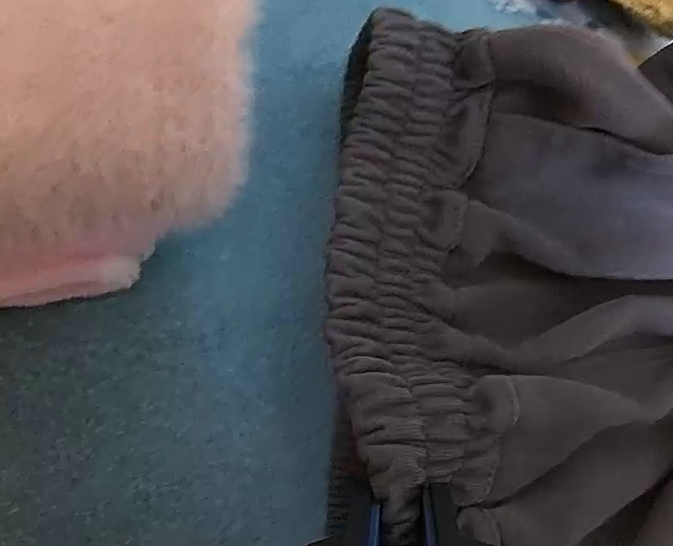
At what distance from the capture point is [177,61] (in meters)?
0.126

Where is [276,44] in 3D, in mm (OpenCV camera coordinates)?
(-29, -105, 228)

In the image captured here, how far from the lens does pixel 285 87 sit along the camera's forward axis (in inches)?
8.79

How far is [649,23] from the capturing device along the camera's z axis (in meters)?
0.284

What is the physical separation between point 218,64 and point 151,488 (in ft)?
0.442

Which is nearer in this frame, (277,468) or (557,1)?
(277,468)

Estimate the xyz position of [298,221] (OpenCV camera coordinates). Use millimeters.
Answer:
(-15, -20, 207)

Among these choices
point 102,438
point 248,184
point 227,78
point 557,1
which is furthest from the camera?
point 557,1

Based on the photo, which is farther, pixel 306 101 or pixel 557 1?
pixel 557 1

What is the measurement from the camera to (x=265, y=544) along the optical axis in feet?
0.554

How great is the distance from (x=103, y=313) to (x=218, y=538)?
0.290 feet

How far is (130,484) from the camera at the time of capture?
6.36 inches

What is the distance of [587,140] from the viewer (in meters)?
0.144

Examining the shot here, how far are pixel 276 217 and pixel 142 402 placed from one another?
0.278 ft

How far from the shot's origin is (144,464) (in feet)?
0.541

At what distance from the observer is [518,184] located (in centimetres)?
14.8

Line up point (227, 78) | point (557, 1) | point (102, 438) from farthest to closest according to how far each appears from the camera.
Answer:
point (557, 1)
point (102, 438)
point (227, 78)

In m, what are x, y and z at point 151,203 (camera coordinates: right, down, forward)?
(-0.050, -0.020, 0.137)

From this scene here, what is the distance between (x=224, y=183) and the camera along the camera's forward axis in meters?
0.146

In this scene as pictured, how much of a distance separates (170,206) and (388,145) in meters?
0.062

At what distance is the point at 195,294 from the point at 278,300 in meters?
0.031

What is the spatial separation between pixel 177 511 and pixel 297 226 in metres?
0.114

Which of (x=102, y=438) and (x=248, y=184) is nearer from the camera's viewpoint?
(x=102, y=438)
